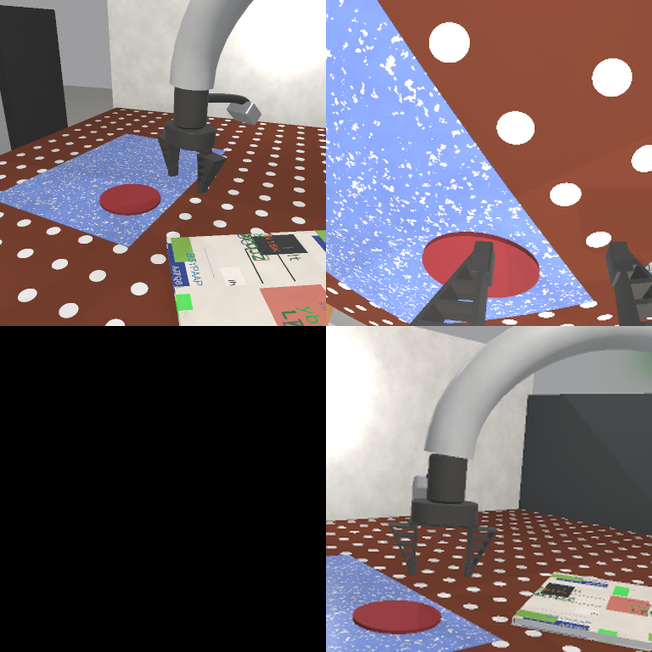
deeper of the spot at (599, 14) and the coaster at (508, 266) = The coaster at (508, 266)
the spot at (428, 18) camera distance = 103 mm
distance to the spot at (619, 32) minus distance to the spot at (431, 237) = -98 mm
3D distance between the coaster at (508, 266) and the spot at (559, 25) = 167 mm
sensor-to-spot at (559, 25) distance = 97 mm
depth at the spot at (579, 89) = 112 mm
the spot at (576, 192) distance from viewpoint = 148 mm
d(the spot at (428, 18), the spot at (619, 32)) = 80 mm
